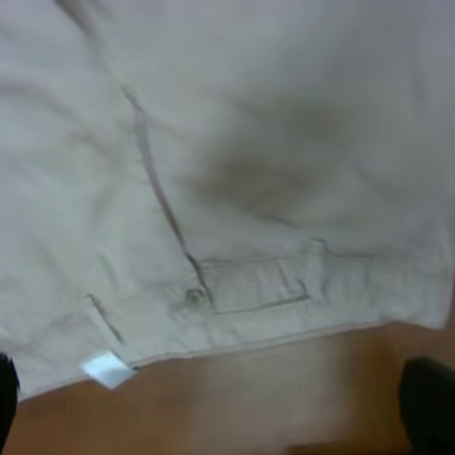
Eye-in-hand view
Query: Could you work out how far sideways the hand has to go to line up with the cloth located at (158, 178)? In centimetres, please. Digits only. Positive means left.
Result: 4.0
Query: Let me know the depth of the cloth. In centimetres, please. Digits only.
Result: 32.7
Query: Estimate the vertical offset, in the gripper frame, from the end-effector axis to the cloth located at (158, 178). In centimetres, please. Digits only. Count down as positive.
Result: 3.1
